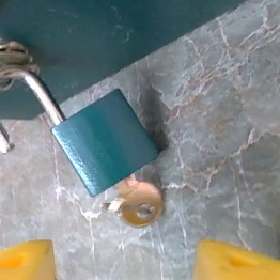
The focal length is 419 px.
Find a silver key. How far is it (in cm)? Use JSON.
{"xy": [138, 202], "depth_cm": 12.8}
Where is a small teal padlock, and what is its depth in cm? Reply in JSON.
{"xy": [104, 140], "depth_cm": 11.9}
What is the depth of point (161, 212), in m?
0.129
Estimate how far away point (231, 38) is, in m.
0.111
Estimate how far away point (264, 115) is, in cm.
10.2
